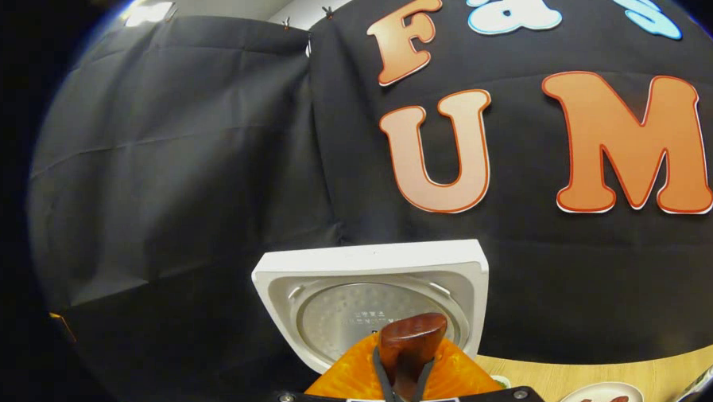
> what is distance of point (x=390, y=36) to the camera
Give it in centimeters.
59.6 cm
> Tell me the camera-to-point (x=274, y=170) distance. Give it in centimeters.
74.7 cm
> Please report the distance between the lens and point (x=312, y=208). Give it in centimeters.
82.5 cm
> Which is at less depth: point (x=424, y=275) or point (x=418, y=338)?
Point (x=418, y=338)
